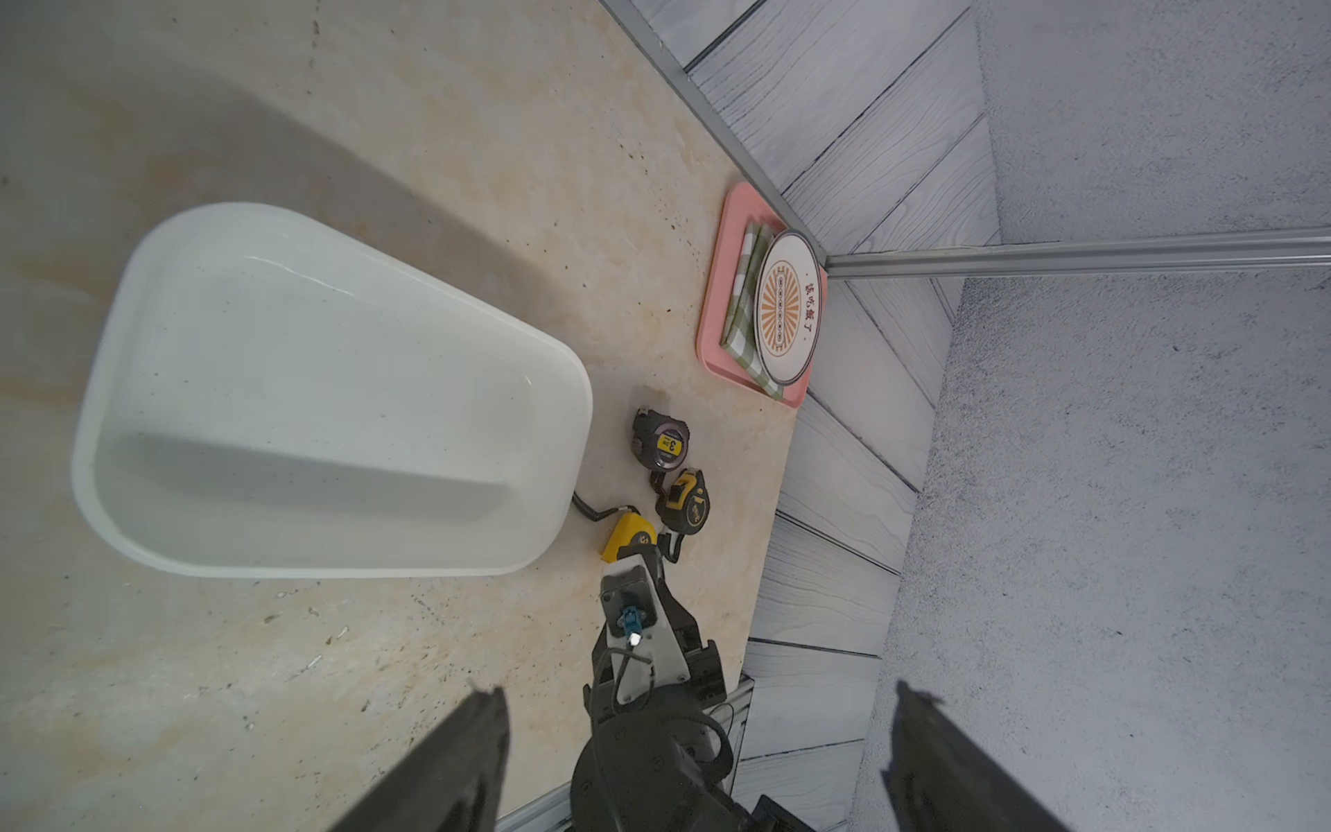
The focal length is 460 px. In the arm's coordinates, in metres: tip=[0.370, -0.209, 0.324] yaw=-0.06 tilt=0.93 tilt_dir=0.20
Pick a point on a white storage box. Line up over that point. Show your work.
White storage box: pixel (323, 389)
Going straight down, the gripper lands at: (273, 449)
Gap right in the image ≈ 0.029 m
Gap up in the image ≈ 0.030 m
Image right, in the arm's axes = (cos(yaw), sin(yaw)) = (cos(-0.06), sin(-0.06)) = (0.998, -0.060)
Image up, in the arm's axes = (-sin(yaw), cos(yaw)) = (0.060, 0.998)
Move = gap right × image right + gap up × image up = 0.029 × (0.998, -0.060) + 0.030 × (0.060, 0.998) = (0.031, 0.028) m
Target = tip + move = (0.370, -0.209) + (0.031, 0.028) = (0.401, -0.181) m
Length of the move = √(0.031² + 0.028²) = 0.042 m
Lined up already (within 0.02 m)? 0.042 ≥ 0.02, so no
